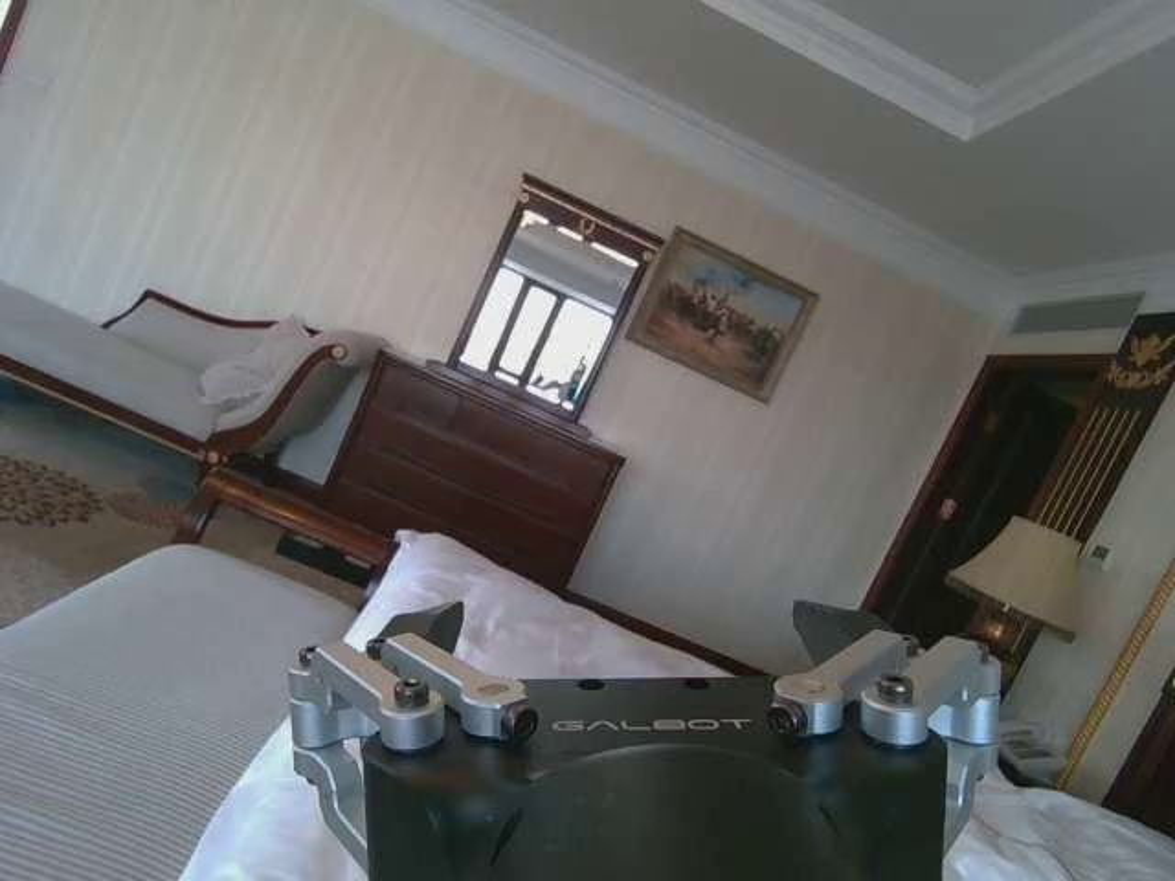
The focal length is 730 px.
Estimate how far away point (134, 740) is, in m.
0.953
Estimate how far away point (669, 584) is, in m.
3.741
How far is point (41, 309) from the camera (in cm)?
315.0
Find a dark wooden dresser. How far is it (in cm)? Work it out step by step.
Position in the image: (443, 454)
Edges: (352, 424), (594, 526)
Size in pixels = sqrt((594 - 352)^2 + (526 - 424)^2) = 263 px
Real size: about 112.8 cm
Distance = focal length * real size / size in pixels = 730 * 112.8 / 263 = 313.1 cm
